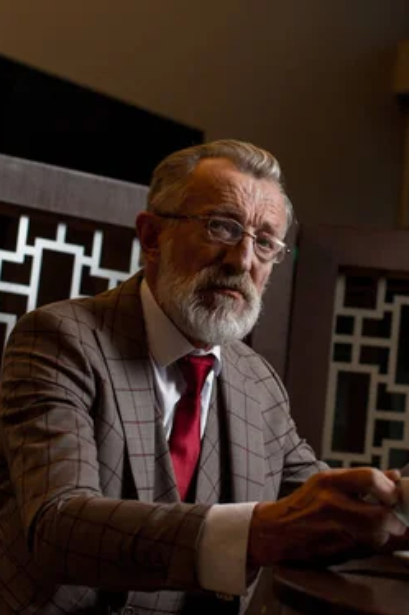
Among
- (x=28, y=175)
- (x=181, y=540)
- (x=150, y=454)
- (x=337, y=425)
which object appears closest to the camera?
(x=181, y=540)

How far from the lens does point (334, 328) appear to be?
9.14 ft

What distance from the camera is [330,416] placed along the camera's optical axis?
281 cm

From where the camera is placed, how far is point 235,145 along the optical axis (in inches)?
74.8

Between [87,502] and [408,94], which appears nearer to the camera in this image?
[87,502]

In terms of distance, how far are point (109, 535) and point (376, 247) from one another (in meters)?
1.62

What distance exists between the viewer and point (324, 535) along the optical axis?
119cm

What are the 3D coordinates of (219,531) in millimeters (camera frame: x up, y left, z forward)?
(-228, -15, 1238)

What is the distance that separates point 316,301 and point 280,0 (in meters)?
3.53

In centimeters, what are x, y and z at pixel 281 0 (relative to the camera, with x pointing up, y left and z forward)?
(152, -38, 596)

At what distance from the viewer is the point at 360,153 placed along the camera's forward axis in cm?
658

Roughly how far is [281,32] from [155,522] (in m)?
4.98

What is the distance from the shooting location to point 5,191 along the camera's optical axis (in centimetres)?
240

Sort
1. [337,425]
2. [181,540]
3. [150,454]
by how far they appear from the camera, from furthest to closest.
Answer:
1. [337,425]
2. [150,454]
3. [181,540]

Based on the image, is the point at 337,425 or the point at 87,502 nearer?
the point at 87,502

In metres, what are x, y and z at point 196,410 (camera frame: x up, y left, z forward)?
(-0.15, 0.01, 1.73)

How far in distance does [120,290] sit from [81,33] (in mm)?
3311

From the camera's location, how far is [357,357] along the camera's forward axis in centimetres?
285

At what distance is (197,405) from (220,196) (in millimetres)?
336

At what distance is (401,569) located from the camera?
1.32m

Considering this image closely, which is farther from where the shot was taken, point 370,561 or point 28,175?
point 28,175

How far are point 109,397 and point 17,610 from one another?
0.96 feet

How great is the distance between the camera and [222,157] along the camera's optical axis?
1.89 meters
